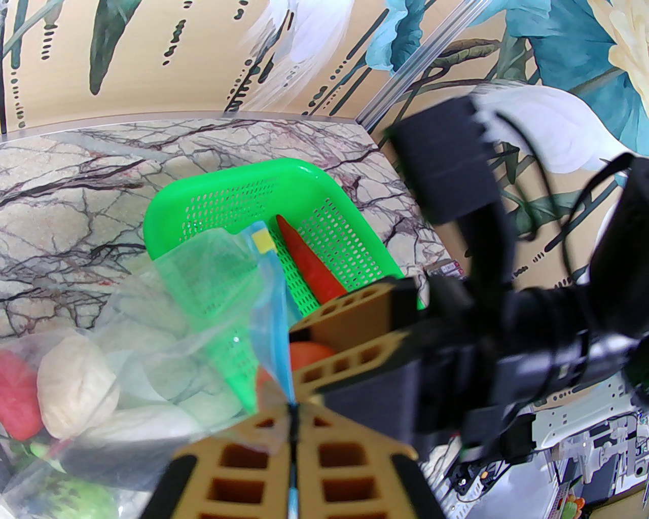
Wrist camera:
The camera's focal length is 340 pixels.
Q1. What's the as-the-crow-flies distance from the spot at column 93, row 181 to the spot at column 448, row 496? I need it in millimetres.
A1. 701mm.

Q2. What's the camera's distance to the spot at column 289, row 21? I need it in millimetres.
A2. 455mm.

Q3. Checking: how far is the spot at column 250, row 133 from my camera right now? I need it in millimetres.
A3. 566mm.

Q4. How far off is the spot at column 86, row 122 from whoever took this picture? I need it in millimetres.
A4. 397mm.

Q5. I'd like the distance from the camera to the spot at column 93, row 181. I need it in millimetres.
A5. 365mm.

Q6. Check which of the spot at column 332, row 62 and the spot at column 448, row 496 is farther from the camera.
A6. The spot at column 332, row 62.

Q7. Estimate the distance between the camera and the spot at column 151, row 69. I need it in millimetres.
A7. 413mm.

